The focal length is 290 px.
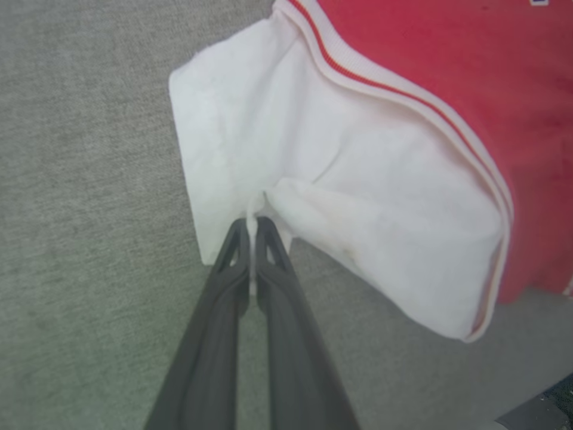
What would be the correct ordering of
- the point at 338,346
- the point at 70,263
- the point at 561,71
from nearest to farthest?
the point at 70,263 < the point at 338,346 < the point at 561,71

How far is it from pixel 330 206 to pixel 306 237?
0.050 ft

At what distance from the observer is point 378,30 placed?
0.407 feet

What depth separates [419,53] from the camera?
127 millimetres

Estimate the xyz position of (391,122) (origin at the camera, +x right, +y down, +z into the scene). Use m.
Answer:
(0.042, -0.037, 0.118)

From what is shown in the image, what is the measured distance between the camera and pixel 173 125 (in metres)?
0.108

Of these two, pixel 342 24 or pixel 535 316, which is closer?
pixel 342 24

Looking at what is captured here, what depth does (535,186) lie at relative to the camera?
0.132 metres

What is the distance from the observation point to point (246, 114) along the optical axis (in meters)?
0.110

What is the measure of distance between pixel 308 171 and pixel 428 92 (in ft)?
0.196

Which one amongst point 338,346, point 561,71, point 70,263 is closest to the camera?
point 70,263

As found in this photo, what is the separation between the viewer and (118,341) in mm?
99

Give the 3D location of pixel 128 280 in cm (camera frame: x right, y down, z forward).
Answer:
(-5.6, 2.4, 10.1)

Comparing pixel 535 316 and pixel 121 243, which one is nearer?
pixel 121 243

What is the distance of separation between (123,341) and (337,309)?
8.1 cm

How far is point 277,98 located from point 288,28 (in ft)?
0.105

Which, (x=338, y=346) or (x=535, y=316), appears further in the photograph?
(x=535, y=316)

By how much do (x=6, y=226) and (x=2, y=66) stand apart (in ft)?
0.201

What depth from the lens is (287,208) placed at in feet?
0.355

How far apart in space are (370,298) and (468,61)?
114 millimetres

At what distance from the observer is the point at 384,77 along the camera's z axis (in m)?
0.119

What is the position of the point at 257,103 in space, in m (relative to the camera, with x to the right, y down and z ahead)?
(-0.011, -0.043, 0.111)

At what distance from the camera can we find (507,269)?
0.426 ft
